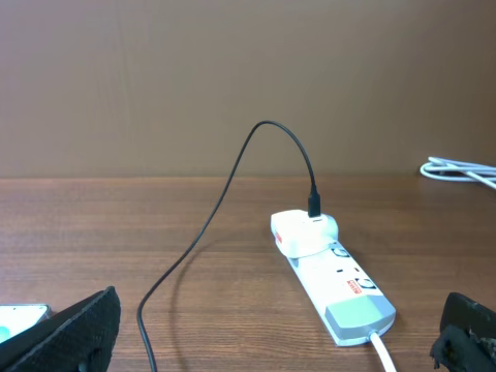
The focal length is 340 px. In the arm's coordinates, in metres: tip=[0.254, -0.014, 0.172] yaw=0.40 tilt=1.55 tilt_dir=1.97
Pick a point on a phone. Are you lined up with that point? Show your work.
Phone: at (0, 320)
Where the gripper would land if lowered straight down: below the picture
Error right in the picture ~ -0.261 m
Error up in the picture ~ 0.154 m
Picture right, in the arm's axes = (cos(yaw), sin(yaw)) = (cos(0.40), sin(0.40)) = (0.921, 0.389)
Picture up, in the arm's axes = (-sin(yaw), cos(yaw)) = (-0.389, 0.921)
Move = error right * picture right + error up * picture up = -0.261 * (0.921, 0.389) + 0.154 * (-0.389, 0.921) = (-0.300, 0.040) m
New position = tip + move = (0.254, -0.014) + (-0.300, 0.040) = (-0.046, 0.026) m
Length of the move = sqrt((-0.300)**2 + 0.040**2) = 0.303 m
Lined up (within 0.02 m)? 0.303 >= 0.02, so no
